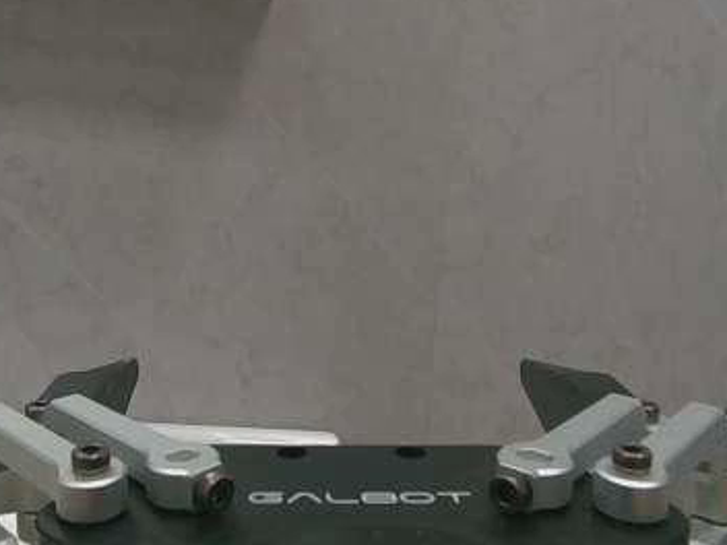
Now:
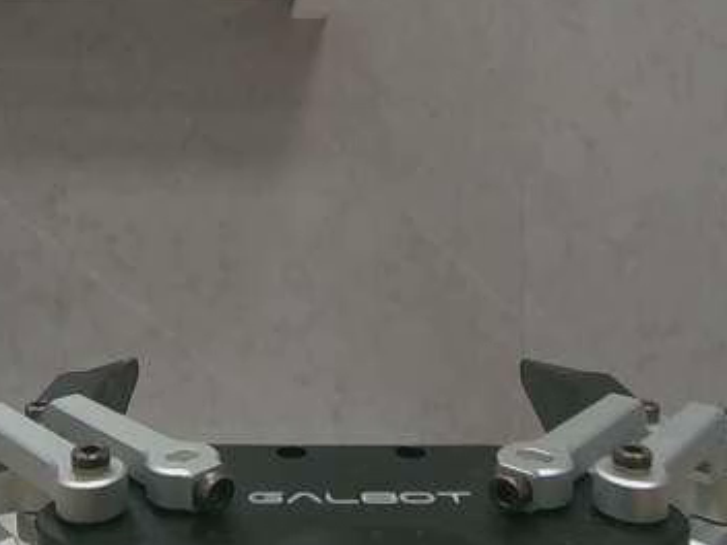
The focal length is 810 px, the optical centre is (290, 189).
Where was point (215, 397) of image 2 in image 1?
[126, 353]
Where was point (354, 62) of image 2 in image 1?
[297, 37]
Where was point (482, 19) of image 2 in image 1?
[424, 10]
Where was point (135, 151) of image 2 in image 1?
[71, 99]
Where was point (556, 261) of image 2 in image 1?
[474, 251]
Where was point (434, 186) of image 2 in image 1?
[364, 166]
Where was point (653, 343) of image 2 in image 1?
[559, 340]
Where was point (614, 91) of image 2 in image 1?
[543, 94]
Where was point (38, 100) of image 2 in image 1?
out of view
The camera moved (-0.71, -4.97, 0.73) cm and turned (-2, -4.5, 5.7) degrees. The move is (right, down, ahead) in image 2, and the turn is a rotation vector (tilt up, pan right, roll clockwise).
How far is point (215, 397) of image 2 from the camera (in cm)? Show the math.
Same point in image 1: (126, 353)
Lens distortion: small
Corrected for the turn = (126, 353) rotated by (2, 4.5, -5.7) degrees = (207, 334)
Disparity in y = 334 − 397 = -63 px
Pixels from centre = 334 − 189 = 145 px
Depth = (focal length × move down − pixels from centre × move ahead) ÷ disparity = (810 × (-4.97) − 145 × 0.73) ÷ (-63) = (-4025.7 − 105.85) ÷ (-63) = -4131.55 ÷ (-63) = 65.6 cm
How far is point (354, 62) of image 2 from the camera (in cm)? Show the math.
Same point in image 1: (297, 37)
Lens distortion: small
Corrected for the turn = (297, 37) rotated by (2, 4.5, -5.7) degrees = (344, 4)
Disparity in y = 4 − 62 = -58 px
Pixels from centre = 4 − 189 = -185 px
Depth = (focal length × move down − pixels from centre × move ahead) ÷ disparity = (810 × (-4.97) − (-185) × 0.73) ÷ (-58) = (-4025.7 − (-135.05)) ÷ (-58) = -3890.65 ÷ (-58) = 67.1 cm
